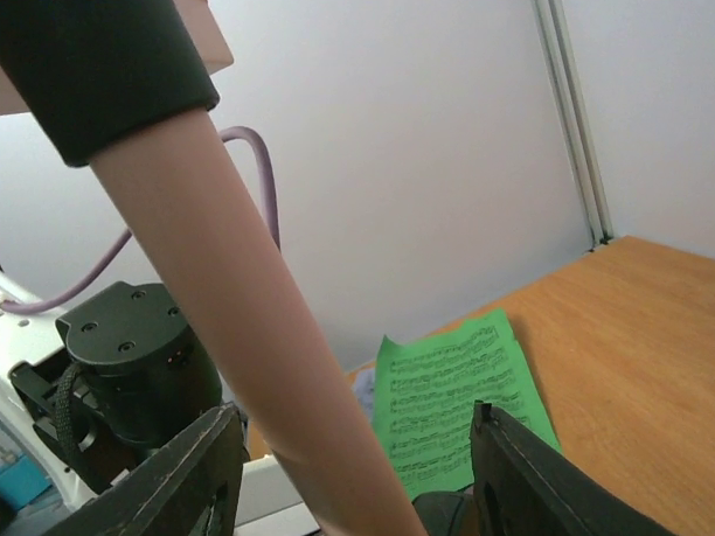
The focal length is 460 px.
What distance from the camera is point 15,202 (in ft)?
2.07

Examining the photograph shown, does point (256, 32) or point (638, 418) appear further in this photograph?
point (256, 32)

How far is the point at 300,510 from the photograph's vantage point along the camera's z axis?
0.14m

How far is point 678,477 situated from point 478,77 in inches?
23.14

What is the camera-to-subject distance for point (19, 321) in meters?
0.30

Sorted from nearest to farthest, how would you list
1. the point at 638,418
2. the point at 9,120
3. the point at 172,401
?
the point at 172,401, the point at 638,418, the point at 9,120

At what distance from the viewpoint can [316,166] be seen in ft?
2.32

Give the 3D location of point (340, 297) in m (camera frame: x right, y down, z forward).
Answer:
(-0.029, 0.049, 0.776)

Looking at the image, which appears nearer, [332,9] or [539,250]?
[332,9]

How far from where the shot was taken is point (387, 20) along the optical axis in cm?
66.9

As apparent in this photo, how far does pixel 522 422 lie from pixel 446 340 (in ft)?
0.65

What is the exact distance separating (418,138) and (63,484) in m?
0.63

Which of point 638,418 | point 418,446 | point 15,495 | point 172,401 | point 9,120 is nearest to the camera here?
point 172,401

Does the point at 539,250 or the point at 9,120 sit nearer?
the point at 9,120

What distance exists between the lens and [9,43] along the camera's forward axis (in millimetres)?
61

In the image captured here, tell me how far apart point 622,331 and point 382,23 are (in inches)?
21.10

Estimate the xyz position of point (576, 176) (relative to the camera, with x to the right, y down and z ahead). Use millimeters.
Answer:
(383, -159, 802)

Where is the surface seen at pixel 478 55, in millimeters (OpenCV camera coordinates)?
(188, -331, 712)

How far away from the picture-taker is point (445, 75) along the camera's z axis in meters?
0.71

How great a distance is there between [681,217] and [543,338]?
0.27 metres

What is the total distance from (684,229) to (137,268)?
806 mm

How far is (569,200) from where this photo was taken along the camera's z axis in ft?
2.68

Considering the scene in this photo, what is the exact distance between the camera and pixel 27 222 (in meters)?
0.64
